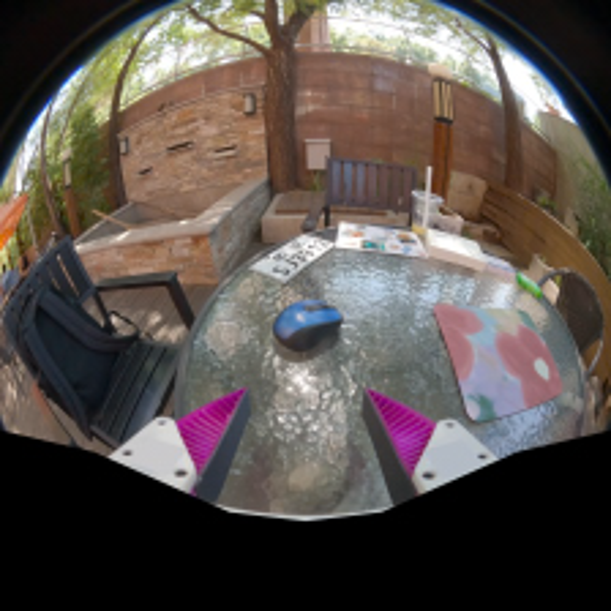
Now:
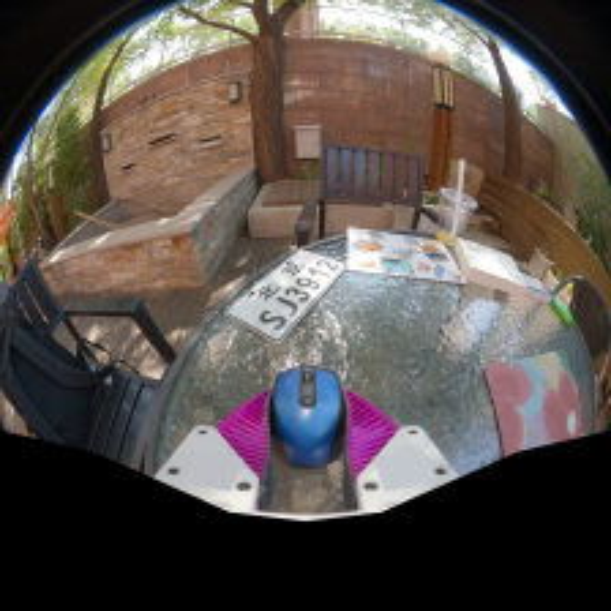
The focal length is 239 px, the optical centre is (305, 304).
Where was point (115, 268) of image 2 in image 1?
[135, 264]
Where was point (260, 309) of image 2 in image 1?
[273, 265]
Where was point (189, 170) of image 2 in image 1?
[205, 178]
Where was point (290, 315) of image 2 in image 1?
[293, 268]
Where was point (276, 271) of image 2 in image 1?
[285, 247]
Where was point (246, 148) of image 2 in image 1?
[260, 159]
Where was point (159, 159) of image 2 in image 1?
[176, 165]
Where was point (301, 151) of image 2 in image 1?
[311, 163]
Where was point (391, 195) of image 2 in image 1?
[387, 202]
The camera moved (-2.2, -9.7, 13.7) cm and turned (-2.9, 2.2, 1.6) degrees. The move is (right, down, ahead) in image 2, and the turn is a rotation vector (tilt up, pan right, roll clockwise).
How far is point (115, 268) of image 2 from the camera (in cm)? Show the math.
In image 1: (135, 264)
Lens distortion: too large to triangulate
Depth: about 138.1 cm
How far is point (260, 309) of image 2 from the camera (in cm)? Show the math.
In image 1: (273, 265)
Lens distortion: small
Corrected for the turn = (273, 265) rotated by (2.9, -2.2, -1.6) degrees = (262, 253)
Disparity in y = 253 - 309 = -56 px
Pixels from centre = 253 - 304 = -51 px
Depth = (focal length * move down - pixels from centre * move ahead) / disparity = (239 * (-9.7) - (-51) * 13.7) / (-56) = (-2318.3 - (-698.7)) / (-56) = -1619.6 / (-56) = 28.9 cm
